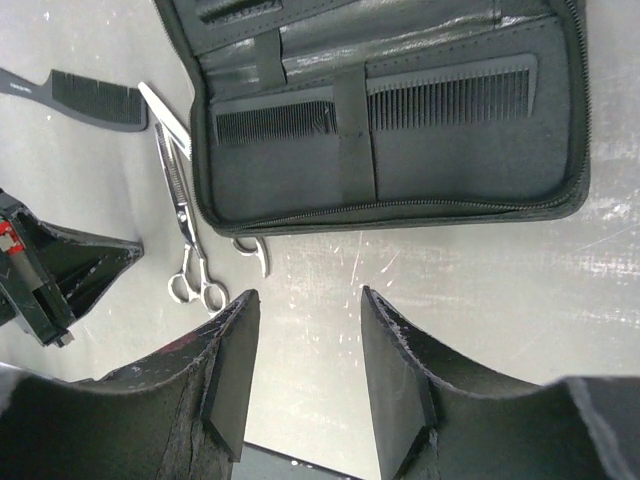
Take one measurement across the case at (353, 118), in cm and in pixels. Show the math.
Physical span ≈ 22.4 cm
Endpoints: (190, 118), (589, 118)
Span in the image = 589 - 190 = 399 px
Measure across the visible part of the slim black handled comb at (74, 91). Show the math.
Physical span ≈ 3.6 cm
Endpoints: (69, 116), (78, 76)
Span in the image = sqrt((78 - 69)^2 + (116 - 76)^2) = 41 px
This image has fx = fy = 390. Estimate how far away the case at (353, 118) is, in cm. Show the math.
Distance from the camera = focal length * physical span / span in the image = 390 * 22.4 / 399 = 21.9 cm
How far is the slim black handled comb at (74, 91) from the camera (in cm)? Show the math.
Distance from the camera = focal length * physical span / span in the image = 390 * 3.6 / 41 = 34.2 cm
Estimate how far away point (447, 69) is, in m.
0.191
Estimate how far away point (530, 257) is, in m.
0.204
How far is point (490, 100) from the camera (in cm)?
18.6
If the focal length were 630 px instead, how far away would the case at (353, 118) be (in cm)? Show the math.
Distance from the camera = focal length * physical span / span in the image = 630 * 22.4 / 399 = 35.4 cm
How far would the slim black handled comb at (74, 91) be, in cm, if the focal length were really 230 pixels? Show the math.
Distance from the camera = focal length * physical span / span in the image = 230 * 3.6 / 41 = 20.2 cm
